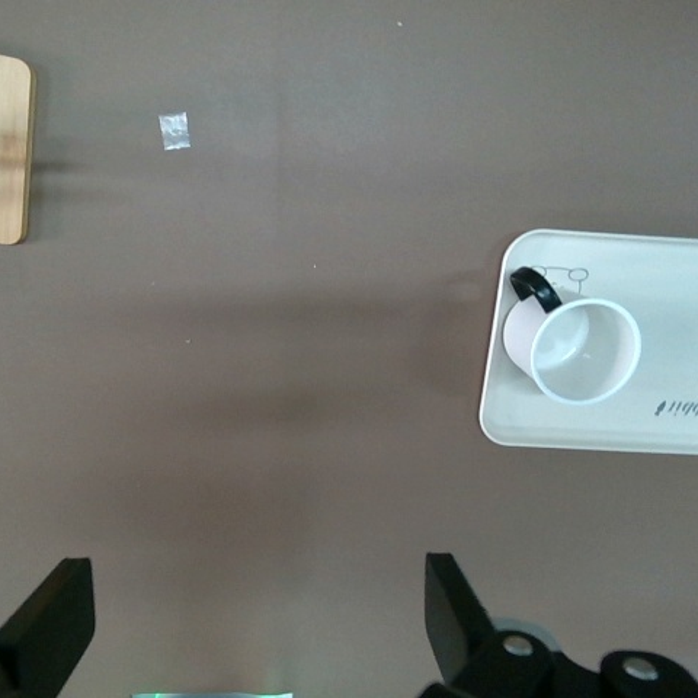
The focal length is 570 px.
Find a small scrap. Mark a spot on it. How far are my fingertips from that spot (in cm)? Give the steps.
Where the fingertips would meet: pixel (262, 568), depth: about 16.4 cm
Small scrap: pixel (175, 133), depth: about 50.3 cm
Ahead = object depth - fingertip depth = 50.3 - 16.4 = 33.9 cm
Right of the fingertips: about -10.0 cm
Down from the fingertips: about -26.2 cm
Straight-line distance = sqrt(ahead^2 + right^2 + down^2) = sqrt(33.9^2 + (-10.0)^2 + (-26.2)^2) = 44.0 cm
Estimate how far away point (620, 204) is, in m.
0.526
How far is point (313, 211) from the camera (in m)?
0.524
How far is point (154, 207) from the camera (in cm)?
52.1
